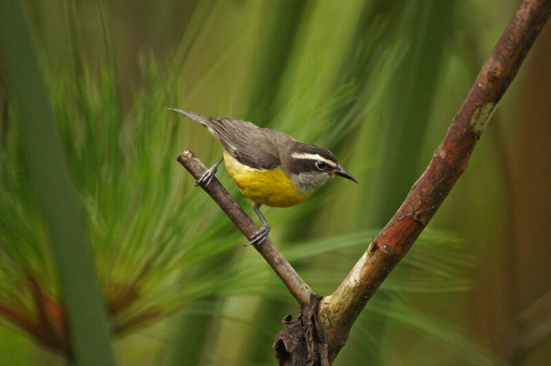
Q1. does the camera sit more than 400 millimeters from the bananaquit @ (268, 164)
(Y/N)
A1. Y.

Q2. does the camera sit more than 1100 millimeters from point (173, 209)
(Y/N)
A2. N.

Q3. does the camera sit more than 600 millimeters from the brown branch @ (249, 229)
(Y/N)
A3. N.

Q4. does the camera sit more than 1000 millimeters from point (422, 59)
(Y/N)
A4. N.

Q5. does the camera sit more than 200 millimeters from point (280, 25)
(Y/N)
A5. Y.

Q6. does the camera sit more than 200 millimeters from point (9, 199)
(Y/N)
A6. Y.

